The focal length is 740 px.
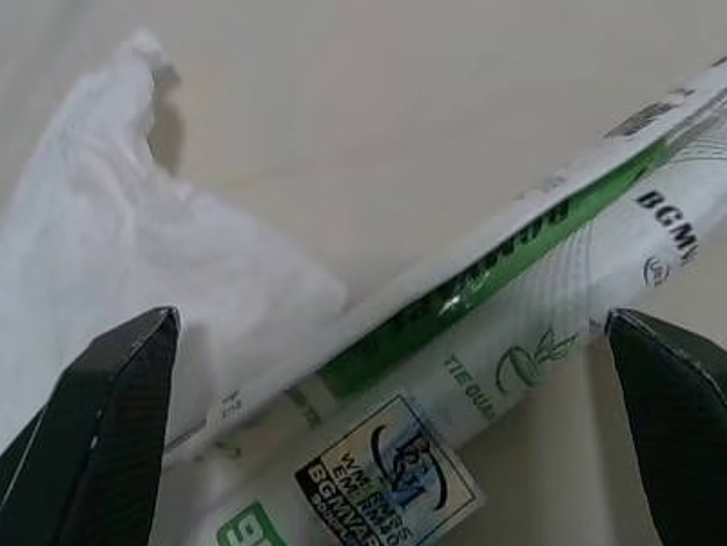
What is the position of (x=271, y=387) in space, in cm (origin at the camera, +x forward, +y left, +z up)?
(11.1, 1.4, -1.7)

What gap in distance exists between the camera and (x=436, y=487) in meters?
0.106

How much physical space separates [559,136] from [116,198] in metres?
0.087

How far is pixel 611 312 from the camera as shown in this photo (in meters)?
0.117

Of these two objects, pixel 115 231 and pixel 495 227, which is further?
pixel 115 231

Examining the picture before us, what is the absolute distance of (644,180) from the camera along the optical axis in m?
0.121

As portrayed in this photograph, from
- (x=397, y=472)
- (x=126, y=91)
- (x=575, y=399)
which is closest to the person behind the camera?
(x=397, y=472)

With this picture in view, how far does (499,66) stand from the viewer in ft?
0.504

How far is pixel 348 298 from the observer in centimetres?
13.6

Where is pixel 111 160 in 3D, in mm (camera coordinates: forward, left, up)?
(143, 50, 22)

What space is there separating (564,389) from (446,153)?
5.1 cm

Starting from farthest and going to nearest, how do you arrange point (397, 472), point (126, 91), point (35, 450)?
1. point (126, 91)
2. point (397, 472)
3. point (35, 450)

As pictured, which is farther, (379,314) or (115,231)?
(115,231)

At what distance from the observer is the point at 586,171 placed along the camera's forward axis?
12.1 cm

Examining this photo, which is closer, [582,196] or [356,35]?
[582,196]

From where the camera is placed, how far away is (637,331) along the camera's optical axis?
104 millimetres

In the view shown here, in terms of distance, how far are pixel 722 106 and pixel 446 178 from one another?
5.0 centimetres

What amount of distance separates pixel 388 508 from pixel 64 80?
0.421ft

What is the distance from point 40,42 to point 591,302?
0.146 meters

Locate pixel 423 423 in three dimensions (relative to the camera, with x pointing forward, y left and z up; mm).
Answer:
(105, -8, -21)

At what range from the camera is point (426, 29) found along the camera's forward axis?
160 mm

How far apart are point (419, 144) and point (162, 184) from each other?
0.172ft

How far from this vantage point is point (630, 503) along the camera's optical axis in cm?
12.0
